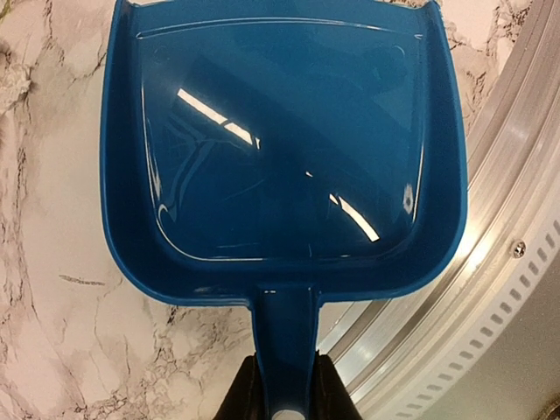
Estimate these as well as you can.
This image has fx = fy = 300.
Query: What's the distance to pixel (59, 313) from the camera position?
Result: The depth is 12.7 centimeters.
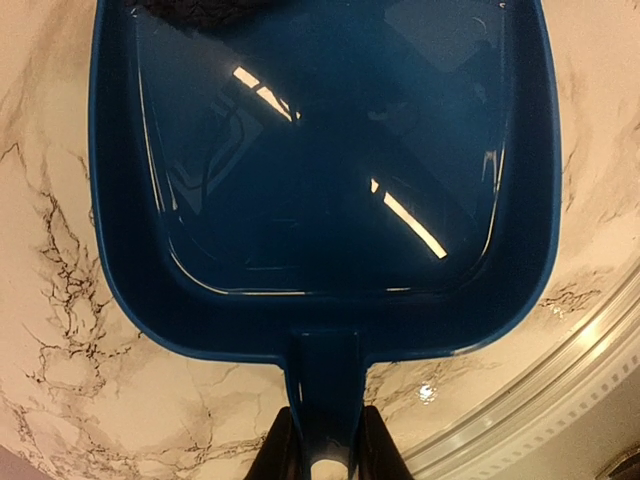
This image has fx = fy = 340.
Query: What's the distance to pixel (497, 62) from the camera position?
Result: The depth is 8.0 centimeters.
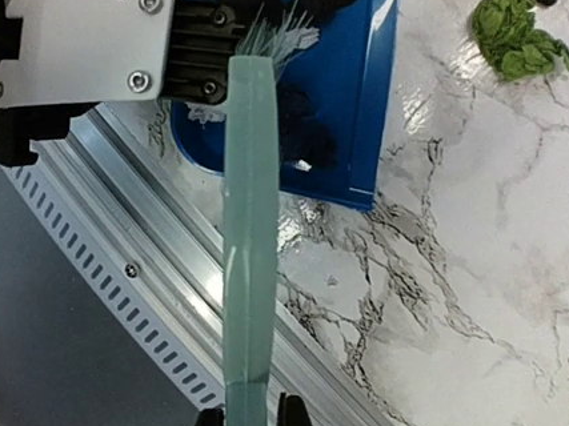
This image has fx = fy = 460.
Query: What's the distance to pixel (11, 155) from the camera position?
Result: The depth is 15.6 centimeters.
